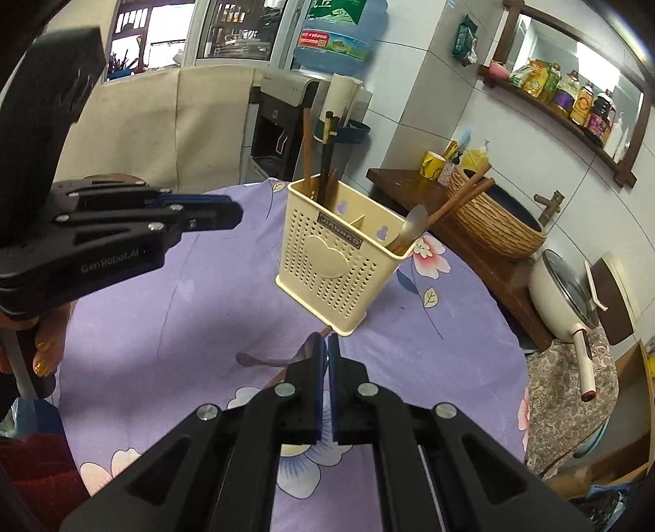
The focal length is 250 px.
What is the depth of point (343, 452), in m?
0.221
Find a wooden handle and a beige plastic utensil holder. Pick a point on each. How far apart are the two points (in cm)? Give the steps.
Wooden handle: pixel (460, 194), depth ≈ 21.8 cm
Beige plastic utensil holder: pixel (335, 261), depth ≈ 26.5 cm
Offset across the image ≈ 14.2 cm
Depth offset = 26.5 - 21.8 = 4.7 cm
Straight-line distance = sqrt(offset across the image^2 + depth offset^2) = sqrt(14.2^2 + 4.7^2) = 15.0 cm
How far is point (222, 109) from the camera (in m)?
0.764
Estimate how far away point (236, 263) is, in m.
0.362
